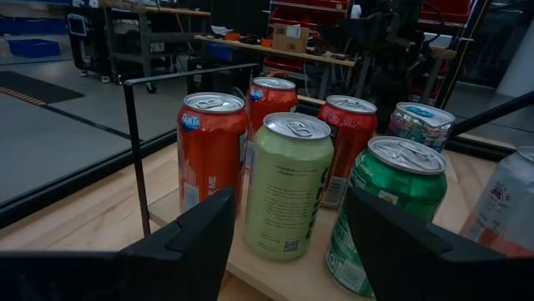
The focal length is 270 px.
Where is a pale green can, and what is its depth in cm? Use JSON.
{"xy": [294, 149], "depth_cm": 19.7}
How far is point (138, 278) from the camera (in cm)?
4.0
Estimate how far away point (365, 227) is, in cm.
8.9
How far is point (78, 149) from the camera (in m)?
1.95
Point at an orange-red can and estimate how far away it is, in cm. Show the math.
Position in the image: (212, 115)
Opposite edges: (178, 152), (244, 152)
Size in pixels = 244 - 178 = 66 px
Real size ~ 5.9 cm
Distance = focal length * real size / size in pixels = 270 * 5.9 / 66 = 24.1 cm
